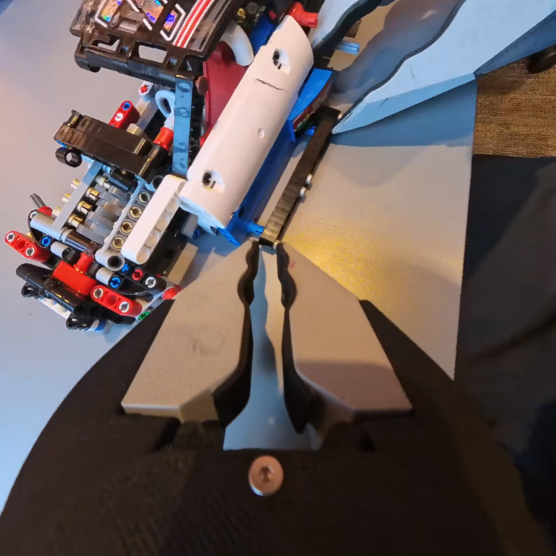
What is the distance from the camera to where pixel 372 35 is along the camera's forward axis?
17.8 centimetres

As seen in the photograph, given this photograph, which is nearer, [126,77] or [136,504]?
[136,504]

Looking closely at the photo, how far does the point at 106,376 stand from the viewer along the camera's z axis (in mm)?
70

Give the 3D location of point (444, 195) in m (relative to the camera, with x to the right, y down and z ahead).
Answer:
(0.084, -0.042, 0.151)

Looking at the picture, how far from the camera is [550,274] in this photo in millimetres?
221

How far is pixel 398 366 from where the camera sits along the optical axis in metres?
0.07

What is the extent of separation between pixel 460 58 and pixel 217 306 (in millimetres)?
141

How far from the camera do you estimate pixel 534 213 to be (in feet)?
0.78

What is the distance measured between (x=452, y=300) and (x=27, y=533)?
156mm

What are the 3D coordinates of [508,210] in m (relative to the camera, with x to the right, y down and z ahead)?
(0.187, -0.055, 0.243)

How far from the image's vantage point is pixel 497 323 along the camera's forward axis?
23.4 centimetres

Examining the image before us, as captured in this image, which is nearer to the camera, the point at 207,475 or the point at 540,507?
the point at 207,475

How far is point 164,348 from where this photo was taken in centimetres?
7.8

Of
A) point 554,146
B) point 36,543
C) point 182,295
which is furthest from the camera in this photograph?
point 554,146

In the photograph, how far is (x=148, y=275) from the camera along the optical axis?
131 mm

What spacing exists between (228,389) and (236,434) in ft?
0.28

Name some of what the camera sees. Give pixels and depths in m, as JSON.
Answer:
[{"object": "long white rounded side panel", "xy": [252, 135], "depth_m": 0.125}, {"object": "long black toothed beam", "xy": [301, 180], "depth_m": 0.155}]

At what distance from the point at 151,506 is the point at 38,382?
0.16 meters
